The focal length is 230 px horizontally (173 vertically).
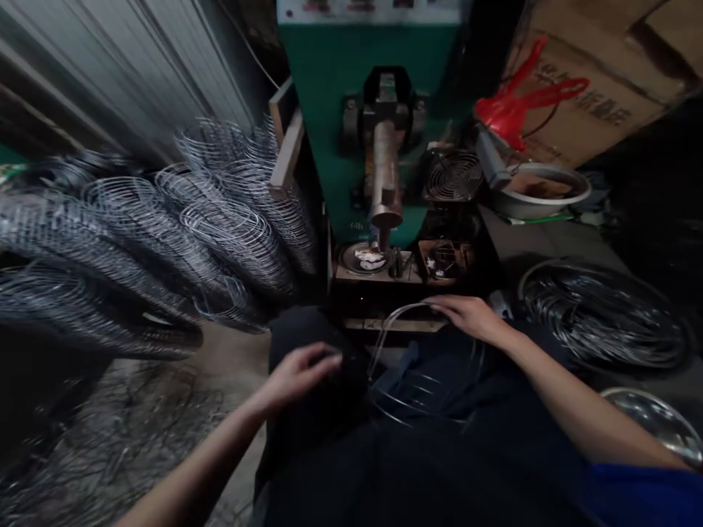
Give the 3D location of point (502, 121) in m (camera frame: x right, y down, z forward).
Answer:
(0.338, -0.419, 0.493)

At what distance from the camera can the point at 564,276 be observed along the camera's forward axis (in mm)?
607

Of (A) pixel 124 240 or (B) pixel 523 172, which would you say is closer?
(A) pixel 124 240

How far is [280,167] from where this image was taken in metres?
0.420

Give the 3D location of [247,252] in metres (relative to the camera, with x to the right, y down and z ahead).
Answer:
(-0.280, -0.041, 0.636)

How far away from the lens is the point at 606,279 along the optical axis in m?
0.619

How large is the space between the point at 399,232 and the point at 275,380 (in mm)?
777

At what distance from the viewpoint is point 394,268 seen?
92.4cm

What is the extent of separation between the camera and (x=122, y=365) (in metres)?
1.001

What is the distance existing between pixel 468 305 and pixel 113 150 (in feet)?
5.955

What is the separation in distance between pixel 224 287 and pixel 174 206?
38.8 centimetres

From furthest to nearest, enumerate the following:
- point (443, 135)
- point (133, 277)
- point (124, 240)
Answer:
1. point (133, 277)
2. point (124, 240)
3. point (443, 135)

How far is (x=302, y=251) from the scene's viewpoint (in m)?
0.912

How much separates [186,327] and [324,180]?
1.051 meters

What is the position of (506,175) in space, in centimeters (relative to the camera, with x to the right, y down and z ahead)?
(24.6, -18.4, 34.9)

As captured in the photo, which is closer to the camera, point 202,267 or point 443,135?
point 443,135

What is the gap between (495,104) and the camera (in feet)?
1.582

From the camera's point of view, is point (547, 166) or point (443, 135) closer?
point (443, 135)

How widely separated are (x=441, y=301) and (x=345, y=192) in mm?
503

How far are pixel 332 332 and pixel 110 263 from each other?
683mm

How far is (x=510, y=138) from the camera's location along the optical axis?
0.499 meters

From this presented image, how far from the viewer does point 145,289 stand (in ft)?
2.718

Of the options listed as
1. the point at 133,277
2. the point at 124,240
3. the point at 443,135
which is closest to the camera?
the point at 443,135
